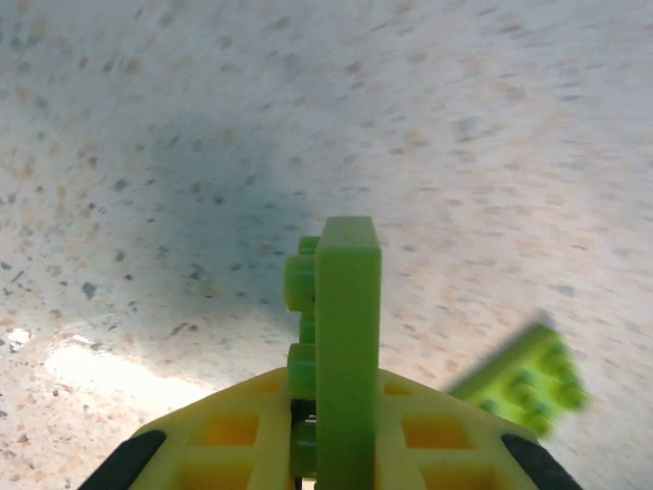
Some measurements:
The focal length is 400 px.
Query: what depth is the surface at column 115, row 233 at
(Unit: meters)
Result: Somewhere near 0.101 m.
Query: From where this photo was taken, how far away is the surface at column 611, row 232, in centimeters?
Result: Maybe 14.4 cm.
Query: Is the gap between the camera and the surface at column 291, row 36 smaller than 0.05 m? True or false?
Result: False
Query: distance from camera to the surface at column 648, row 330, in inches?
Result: Around 6.3 in.
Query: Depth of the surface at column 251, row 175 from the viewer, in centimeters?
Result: I'd say 10.7 cm.
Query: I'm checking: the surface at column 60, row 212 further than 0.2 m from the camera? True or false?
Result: False
